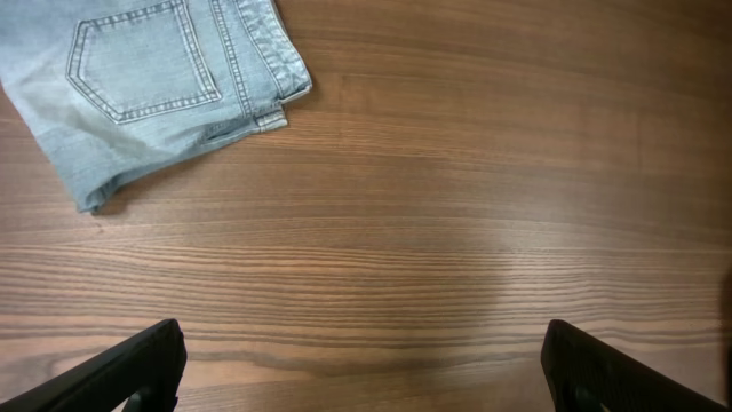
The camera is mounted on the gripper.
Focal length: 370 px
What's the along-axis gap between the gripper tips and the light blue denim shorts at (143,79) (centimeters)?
Around 33.1 cm
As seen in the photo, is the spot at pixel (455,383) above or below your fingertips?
Below
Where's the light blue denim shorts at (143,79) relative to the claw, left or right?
Left
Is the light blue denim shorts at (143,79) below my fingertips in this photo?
No
